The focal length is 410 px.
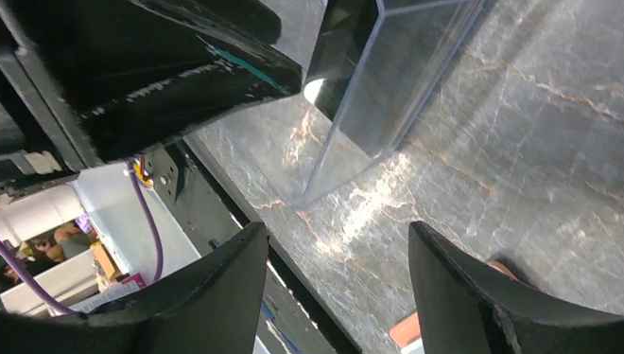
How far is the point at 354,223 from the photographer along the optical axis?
0.796ft

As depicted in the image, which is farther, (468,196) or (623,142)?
(468,196)

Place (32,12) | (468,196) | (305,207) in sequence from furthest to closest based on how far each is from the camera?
(305,207) > (468,196) > (32,12)

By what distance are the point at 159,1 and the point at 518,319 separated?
0.383 ft

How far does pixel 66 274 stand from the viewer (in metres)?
3.421

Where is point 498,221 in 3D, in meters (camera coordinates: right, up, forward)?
(0.080, -0.019, 0.168)

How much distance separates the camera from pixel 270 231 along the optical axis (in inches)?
12.76

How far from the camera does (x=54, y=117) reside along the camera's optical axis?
12.4 centimetres

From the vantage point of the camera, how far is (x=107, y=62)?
0.131 metres

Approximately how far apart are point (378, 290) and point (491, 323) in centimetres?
18.9

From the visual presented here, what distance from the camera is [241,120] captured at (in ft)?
0.963

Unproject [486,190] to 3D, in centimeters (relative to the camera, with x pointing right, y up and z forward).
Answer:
(7.4, -0.6, 16.7)

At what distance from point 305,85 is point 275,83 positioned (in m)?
0.069

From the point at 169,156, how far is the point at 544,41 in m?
0.337

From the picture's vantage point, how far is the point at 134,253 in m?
0.701

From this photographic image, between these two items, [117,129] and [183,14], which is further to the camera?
[117,129]

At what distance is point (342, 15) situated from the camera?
187 mm

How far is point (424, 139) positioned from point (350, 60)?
0.170 ft

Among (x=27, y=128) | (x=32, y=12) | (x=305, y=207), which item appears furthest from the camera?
(x=305, y=207)

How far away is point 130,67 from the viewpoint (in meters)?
0.135

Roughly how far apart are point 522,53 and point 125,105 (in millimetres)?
137

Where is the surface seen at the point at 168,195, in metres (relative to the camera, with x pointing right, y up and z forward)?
(-0.149, -0.019, 0.438)
